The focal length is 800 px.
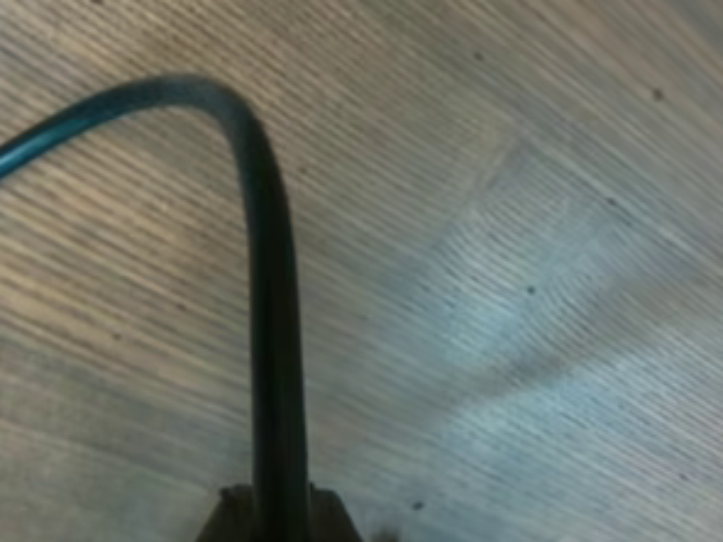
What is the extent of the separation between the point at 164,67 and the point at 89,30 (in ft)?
0.06

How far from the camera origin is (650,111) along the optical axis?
0.21 meters

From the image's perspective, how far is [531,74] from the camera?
19.5cm

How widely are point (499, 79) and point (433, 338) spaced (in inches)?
2.69

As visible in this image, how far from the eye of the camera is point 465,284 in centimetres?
21.0

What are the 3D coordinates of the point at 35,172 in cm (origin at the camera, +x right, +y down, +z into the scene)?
(-6.7, -2.0, 15.7)

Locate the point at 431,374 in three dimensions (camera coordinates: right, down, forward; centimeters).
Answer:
(1.8, 2.8, 21.7)

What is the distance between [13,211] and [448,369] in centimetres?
11.9

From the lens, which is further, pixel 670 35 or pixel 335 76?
pixel 670 35

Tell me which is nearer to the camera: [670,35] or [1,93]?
[1,93]

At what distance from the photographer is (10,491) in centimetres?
18.1

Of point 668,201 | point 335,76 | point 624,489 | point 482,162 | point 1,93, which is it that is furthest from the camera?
point 624,489

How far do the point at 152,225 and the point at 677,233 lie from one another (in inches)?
5.84

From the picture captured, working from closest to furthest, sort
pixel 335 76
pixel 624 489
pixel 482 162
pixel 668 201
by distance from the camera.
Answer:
pixel 335 76 < pixel 482 162 < pixel 668 201 < pixel 624 489

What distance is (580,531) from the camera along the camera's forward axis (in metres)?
0.27

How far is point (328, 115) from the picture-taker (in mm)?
178

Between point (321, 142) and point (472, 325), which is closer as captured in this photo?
point (321, 142)

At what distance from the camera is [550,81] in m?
0.20

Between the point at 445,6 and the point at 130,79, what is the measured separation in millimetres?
72

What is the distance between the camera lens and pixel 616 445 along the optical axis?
0.839 feet

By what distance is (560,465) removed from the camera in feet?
0.82

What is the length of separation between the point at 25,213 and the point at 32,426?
0.168 feet

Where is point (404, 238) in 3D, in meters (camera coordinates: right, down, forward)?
(0.010, -0.008, 0.198)
